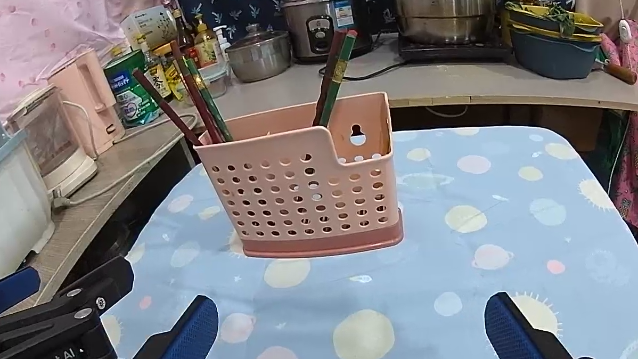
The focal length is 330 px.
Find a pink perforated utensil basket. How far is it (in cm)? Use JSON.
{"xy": [300, 189], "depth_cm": 30.2}
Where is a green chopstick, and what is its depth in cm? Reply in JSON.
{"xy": [344, 54], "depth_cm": 22.4}
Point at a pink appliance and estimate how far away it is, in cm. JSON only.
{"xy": [81, 83], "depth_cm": 51.5}
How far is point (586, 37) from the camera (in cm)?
48.7
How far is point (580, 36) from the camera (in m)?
0.492
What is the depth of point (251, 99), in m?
0.715
